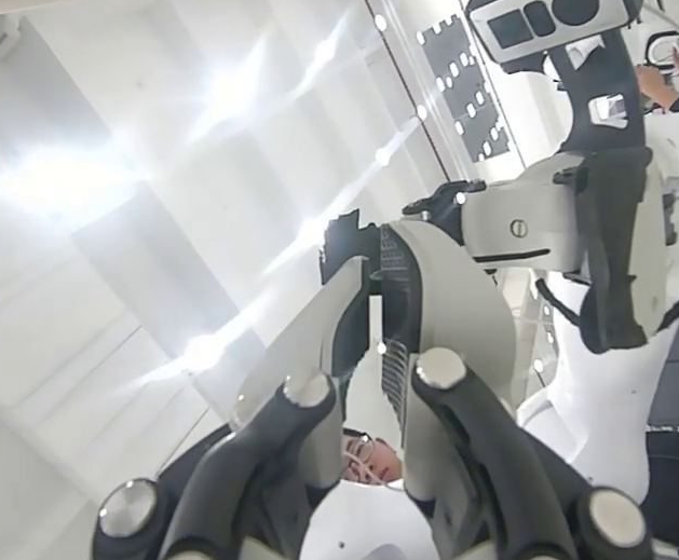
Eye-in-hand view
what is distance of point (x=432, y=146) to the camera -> Depth: 738 cm.
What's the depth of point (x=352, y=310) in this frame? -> It's 11 cm away.
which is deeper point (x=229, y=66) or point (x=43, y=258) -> Looks like point (x=229, y=66).
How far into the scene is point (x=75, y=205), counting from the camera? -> 473 cm or so.
